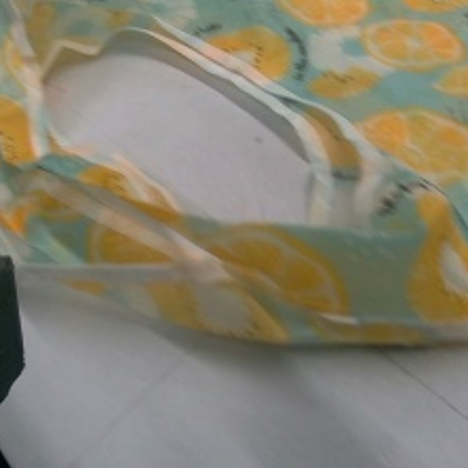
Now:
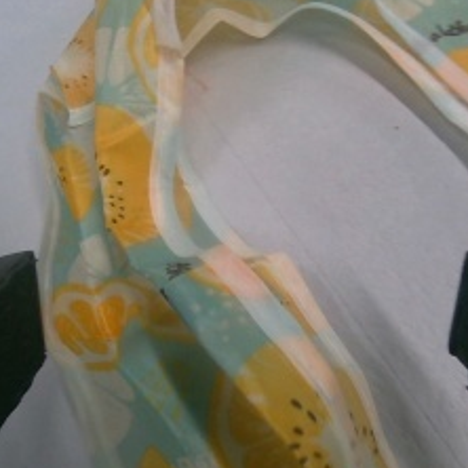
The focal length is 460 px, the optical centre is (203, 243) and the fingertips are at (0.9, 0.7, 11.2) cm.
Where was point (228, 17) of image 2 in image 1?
[69, 45]
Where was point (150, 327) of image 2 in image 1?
[42, 213]
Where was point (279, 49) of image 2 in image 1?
[108, 61]
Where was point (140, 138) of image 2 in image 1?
[18, 112]
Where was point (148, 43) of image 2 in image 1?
[14, 57]
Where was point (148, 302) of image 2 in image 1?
[38, 198]
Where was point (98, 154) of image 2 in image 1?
out of view
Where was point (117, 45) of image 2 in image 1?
out of view
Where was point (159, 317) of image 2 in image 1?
[47, 204]
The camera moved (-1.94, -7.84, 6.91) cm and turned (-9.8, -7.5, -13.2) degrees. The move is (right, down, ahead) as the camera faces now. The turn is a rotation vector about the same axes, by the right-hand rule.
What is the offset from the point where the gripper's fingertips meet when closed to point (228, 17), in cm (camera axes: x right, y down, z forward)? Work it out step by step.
Match in image 1: (69, 45)
Lens distortion: small
Without the rotation = (69, 45) rotated by (9.8, 7.5, 13.2) degrees = (183, -71)
Parallax in y = -71 - 17 = -88 px
Pixels from centre = -71 - 243 = -314 px
Depth = (focal length * move down - pixels from centre * move ahead) / parallax = (460 * (-7.84) - (-314) * 6.91) / (-88) = (-3606.4 - (-2169.74)) / (-88) = -1436.66 / (-88) = 16.3 cm
Right of the camera = (x - centre x) * depth / focal length = (228 - 203) * 16.3 / 460 = 0.9 cm
Down from the camera = (y - centre y) * depth / focal length = (17 - 243) * 16.3 / 460 = -8.0 cm
Offset = (right, down, depth) - fingertips = (0.9, -8.0, 16.3) - (0.9, 0.7, 11.2) = (0.0, -8.7, 5.1) cm
Would closing now pinch that exact spot? no
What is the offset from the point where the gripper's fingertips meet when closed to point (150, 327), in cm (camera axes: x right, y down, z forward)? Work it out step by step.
Match in image 1: (42, 213)
Lens distortion: small
Without the rotation = (42, 213) rotated by (9.8, 7.5, 13.2) degrees = (123, 106)
Parallax in y = 106 - 327 = -221 px
Pixels from centre = 106 - 243 = -137 px
Depth = (focal length * move down - pixels from centre * move ahead) / parallax = (460 * (-7.84) - (-137) * 6.91) / (-221) = (-3606.4 - (-946.67)) / (-221) = -2659.73 / (-221) = 12.0 cm
Right of the camera = (x - centre x) * depth / focal length = (150 - 203) * 12.0 / 460 = -1.4 cm
Down from the camera = (y - centre y) * depth / focal length = (327 - 243) * 12.0 / 460 = 2.2 cm
Offset = (right, down, depth) - fingertips = (-1.4, 2.2, 12.0) - (0.9, 0.7, 11.2) = (-2.3, 1.5, 0.8) cm
Would closing now pinch that exact spot? maybe
